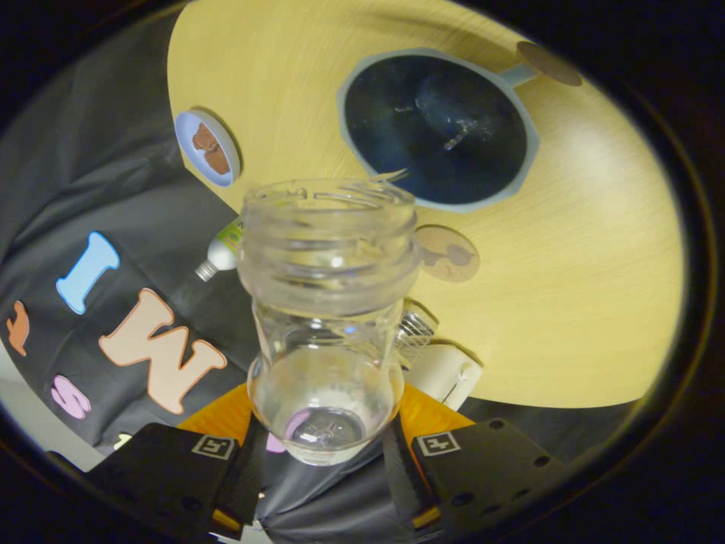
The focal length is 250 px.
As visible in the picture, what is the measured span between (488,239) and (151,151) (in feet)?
3.232

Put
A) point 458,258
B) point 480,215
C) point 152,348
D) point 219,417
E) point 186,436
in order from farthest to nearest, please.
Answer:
1. point 152,348
2. point 458,258
3. point 480,215
4. point 219,417
5. point 186,436

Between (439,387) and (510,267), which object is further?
(439,387)

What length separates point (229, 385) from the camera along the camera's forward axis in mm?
570

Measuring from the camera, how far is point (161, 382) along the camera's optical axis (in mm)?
475

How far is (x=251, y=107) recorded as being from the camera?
230 mm

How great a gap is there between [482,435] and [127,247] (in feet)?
2.861

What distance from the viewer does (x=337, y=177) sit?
0.952 feet

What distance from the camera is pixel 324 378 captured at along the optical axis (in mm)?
86

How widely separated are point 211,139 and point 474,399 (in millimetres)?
1062

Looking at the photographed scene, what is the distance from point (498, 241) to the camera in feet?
0.754

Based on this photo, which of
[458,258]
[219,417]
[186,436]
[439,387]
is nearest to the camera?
[186,436]

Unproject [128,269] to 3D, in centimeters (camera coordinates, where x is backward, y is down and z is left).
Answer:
(-48.6, -2.0, 68.0)

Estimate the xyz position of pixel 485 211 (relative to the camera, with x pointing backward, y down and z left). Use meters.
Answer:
(-0.212, -0.066, -0.120)

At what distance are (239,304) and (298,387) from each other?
2.058ft

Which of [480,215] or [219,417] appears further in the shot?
[480,215]

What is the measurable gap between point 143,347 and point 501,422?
81.1cm

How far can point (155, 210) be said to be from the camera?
53.4 cm

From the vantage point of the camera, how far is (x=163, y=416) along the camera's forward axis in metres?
0.445

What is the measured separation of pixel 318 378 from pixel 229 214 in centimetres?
71.3

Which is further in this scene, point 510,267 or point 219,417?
point 510,267

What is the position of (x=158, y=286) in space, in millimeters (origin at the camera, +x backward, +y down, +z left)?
(-526, 42, 574)

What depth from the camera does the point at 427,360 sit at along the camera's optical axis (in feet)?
1.262
